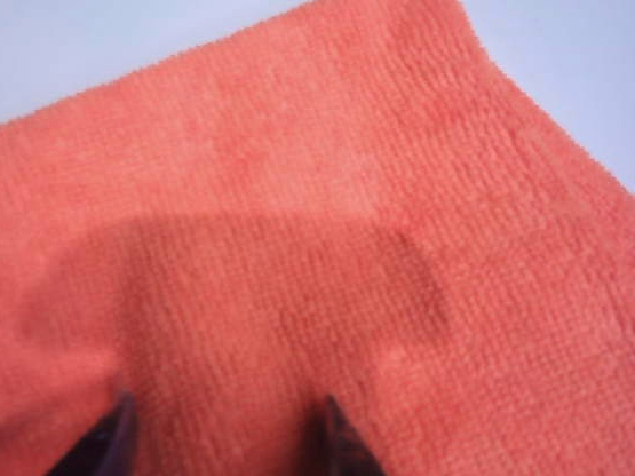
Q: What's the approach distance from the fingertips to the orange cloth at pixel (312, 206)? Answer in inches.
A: 1.5 in
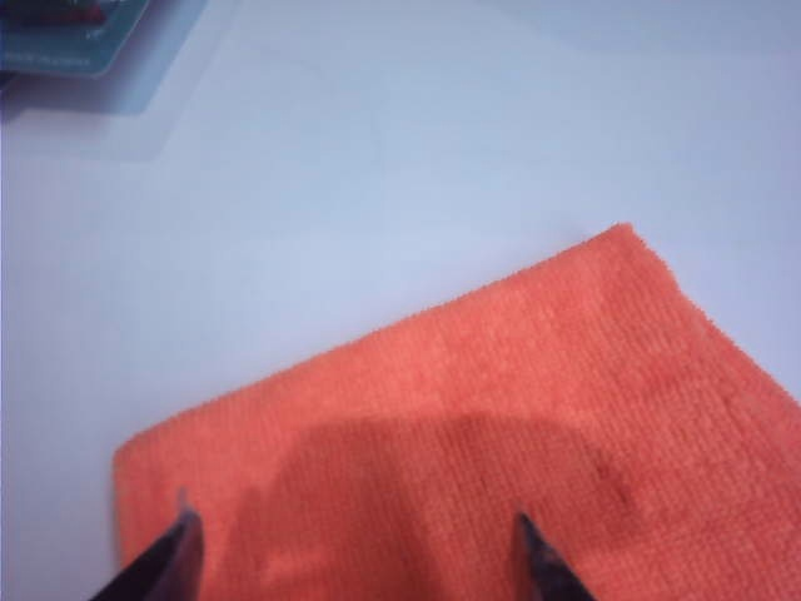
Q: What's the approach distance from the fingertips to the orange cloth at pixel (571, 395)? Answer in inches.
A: 2.0 in
